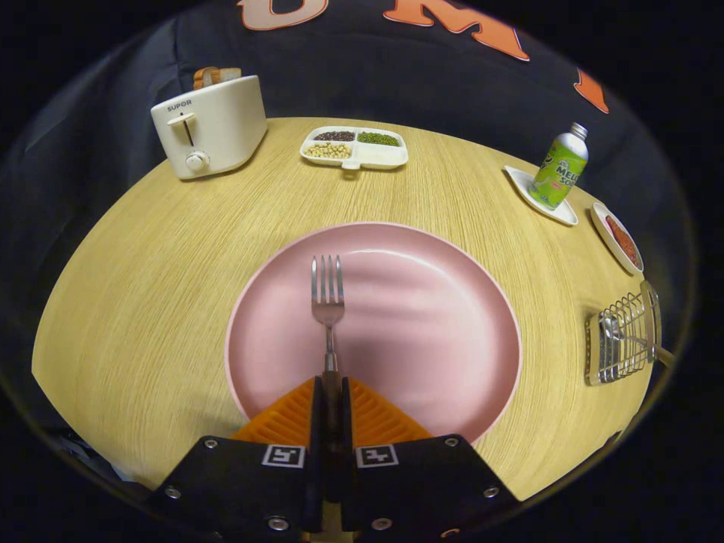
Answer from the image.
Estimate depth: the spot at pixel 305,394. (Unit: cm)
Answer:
About 11.4 cm.
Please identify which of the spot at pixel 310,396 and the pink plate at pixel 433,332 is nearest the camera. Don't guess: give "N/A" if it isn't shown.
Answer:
The spot at pixel 310,396 is the nearer one.
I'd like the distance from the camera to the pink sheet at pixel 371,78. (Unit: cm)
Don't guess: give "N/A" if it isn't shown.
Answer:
N/A
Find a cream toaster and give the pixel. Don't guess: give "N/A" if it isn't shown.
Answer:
212,124
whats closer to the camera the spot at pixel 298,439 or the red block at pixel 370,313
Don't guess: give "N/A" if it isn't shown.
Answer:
N/A
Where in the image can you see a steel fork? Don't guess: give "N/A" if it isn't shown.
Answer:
327,302
